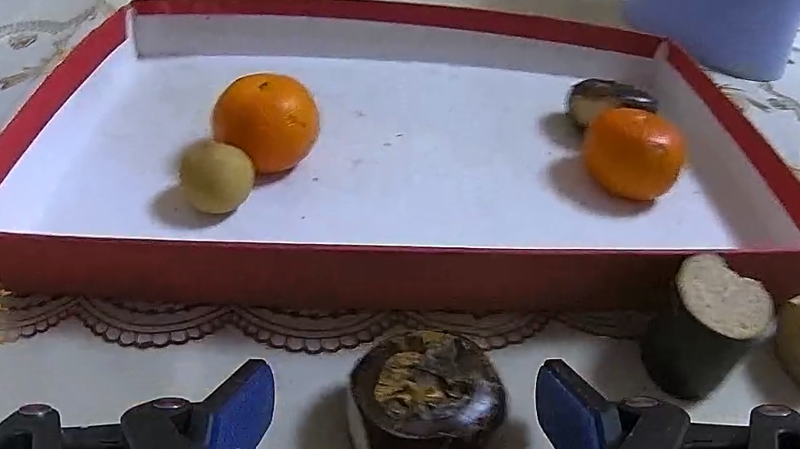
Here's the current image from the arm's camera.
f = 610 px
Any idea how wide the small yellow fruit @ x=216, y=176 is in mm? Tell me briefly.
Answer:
roughly 28 millimeters
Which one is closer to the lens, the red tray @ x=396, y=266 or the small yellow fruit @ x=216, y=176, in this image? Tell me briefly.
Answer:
The nearer one is the red tray.
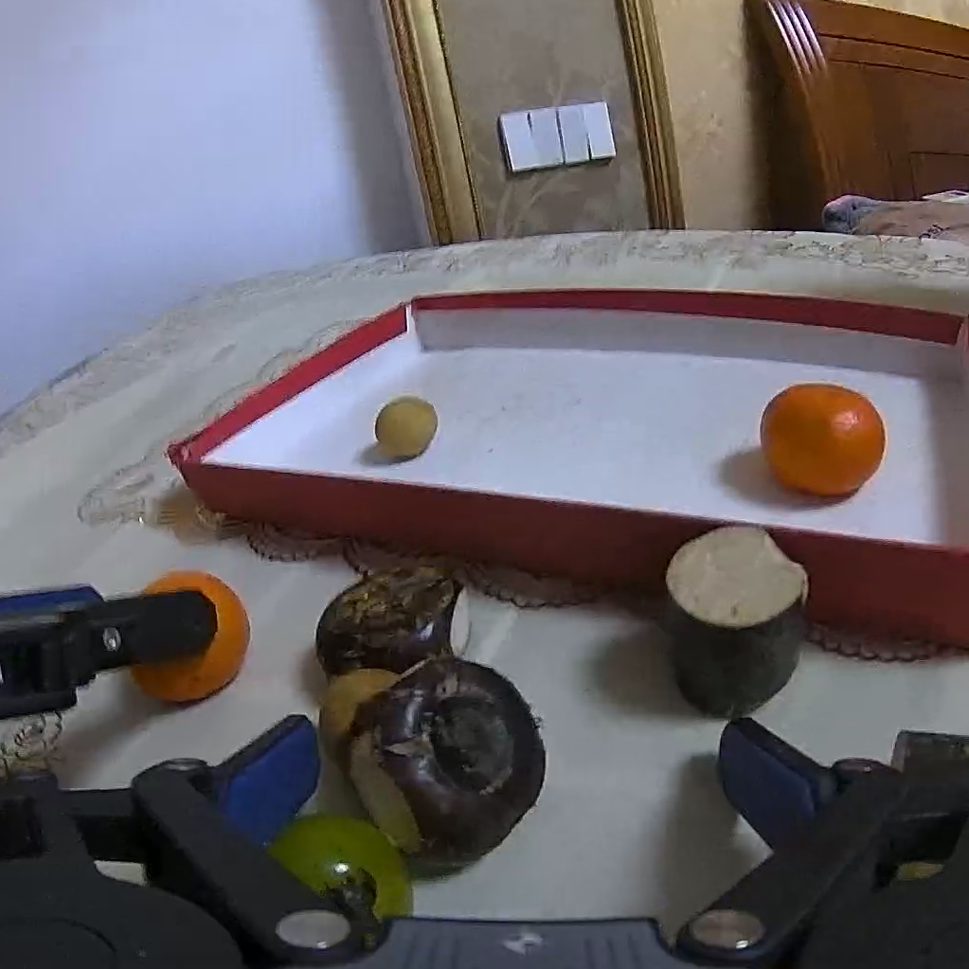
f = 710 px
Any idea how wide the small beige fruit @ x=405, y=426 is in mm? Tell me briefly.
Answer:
roughly 28 millimeters
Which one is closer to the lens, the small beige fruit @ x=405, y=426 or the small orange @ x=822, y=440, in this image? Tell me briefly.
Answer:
The nearer one is the small orange.
